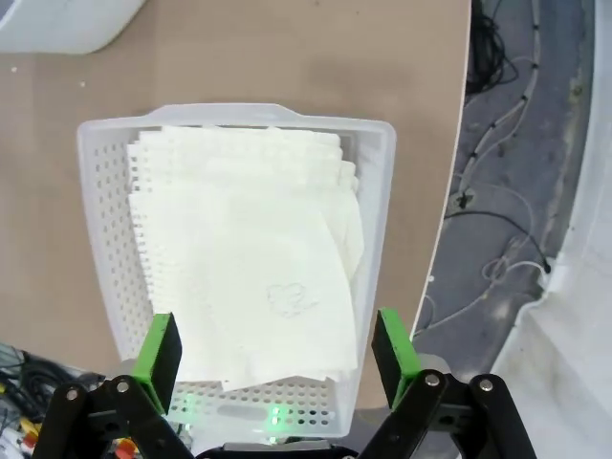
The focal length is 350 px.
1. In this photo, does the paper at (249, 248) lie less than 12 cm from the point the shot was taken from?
No
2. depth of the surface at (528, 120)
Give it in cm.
107.4 cm
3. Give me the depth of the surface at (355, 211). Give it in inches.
10.4 in
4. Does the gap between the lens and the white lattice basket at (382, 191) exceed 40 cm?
No
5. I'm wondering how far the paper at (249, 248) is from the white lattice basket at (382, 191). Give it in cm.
12.7 cm
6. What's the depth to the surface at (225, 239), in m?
0.286 m
